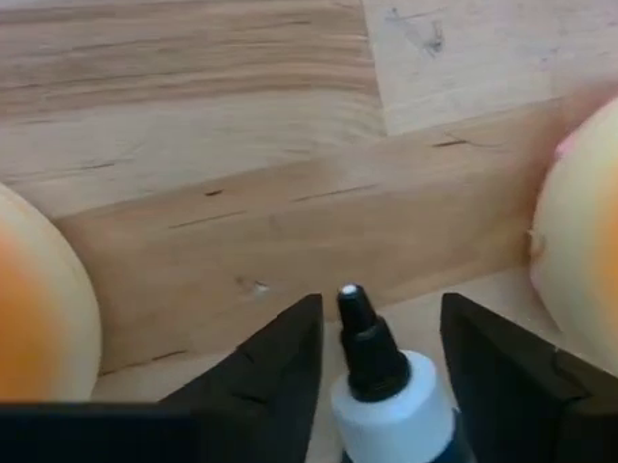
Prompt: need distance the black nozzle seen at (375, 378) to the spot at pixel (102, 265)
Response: Best guess: 6.9 centimetres.

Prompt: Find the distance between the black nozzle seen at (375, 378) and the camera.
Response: Maybe 9.5 centimetres.

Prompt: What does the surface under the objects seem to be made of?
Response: Light brown wood

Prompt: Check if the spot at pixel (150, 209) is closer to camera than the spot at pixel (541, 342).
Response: No.

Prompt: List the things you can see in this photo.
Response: There are two dark gripper fingers, a white piece with a black pointed tip, two rounded cream and orange objects, and a wooden surface.

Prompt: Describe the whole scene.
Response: Two dark gripper fingers reach in from the bottom of the view, with a white piece topped by a black pointed tip between them. Behind them is a light wooden surface with visible grain. At the left and right edges are parts of two rounded cream and orange objects.

